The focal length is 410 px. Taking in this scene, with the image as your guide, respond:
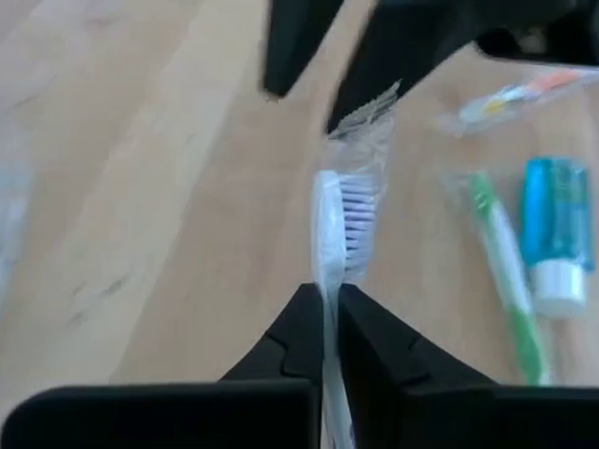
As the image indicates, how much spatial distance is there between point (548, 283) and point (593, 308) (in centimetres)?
3.6

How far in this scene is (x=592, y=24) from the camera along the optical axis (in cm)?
14.3

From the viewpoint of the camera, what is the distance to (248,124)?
0.747 ft

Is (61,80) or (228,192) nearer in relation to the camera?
(228,192)

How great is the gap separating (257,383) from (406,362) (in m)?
0.036

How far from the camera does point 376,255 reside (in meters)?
0.197

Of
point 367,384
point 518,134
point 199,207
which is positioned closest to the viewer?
point 367,384

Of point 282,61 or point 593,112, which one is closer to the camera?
point 282,61

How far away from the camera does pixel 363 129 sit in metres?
0.128

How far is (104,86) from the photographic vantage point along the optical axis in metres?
0.226

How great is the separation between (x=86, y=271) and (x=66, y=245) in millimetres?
16

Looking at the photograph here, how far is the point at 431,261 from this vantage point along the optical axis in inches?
7.90

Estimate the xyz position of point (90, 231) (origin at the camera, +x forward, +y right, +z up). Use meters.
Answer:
(0.181, -0.095, -0.003)

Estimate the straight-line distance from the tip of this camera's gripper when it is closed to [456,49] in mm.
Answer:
87

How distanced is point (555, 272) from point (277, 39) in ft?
0.544

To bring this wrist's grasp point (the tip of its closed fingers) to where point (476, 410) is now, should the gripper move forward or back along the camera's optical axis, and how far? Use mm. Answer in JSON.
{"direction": "back", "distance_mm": 71}

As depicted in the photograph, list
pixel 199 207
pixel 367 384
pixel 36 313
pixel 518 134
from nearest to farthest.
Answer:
pixel 367 384 < pixel 36 313 < pixel 199 207 < pixel 518 134

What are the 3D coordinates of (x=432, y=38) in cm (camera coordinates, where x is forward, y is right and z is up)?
(12.1, 4.0, 5.6)

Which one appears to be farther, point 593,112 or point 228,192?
point 593,112

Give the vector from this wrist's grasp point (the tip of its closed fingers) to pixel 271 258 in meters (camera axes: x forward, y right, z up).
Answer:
(0.079, -0.021, 0.004)

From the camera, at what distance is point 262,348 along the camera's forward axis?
70mm

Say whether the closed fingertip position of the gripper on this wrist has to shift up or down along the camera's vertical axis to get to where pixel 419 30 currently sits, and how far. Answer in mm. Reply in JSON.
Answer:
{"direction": "up", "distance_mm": 79}

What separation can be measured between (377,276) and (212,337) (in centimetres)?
8.0

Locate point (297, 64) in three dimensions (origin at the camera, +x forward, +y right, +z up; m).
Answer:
(0.109, -0.001, 0.043)

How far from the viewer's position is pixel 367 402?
74 millimetres

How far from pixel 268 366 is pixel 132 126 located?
189mm

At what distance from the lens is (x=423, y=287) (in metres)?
0.193
